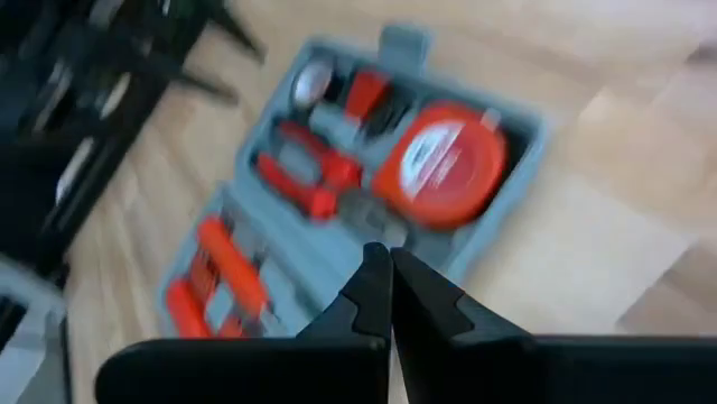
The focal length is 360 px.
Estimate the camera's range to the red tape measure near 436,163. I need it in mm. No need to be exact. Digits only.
183
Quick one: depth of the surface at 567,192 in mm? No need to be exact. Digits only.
170
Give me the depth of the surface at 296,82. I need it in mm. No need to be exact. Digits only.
278
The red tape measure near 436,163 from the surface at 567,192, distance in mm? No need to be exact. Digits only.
63
